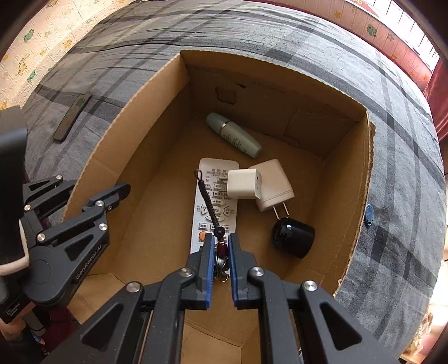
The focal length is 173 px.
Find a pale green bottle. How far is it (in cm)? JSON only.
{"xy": [234, 135], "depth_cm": 20.9}
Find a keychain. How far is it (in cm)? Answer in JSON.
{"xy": [221, 248], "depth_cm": 12.0}
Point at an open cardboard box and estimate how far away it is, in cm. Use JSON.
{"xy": [347, 230], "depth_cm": 10.0}
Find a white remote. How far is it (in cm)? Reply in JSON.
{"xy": [214, 179], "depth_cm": 19.3}
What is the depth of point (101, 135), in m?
0.258
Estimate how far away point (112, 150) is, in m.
0.134
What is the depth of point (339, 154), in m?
0.163
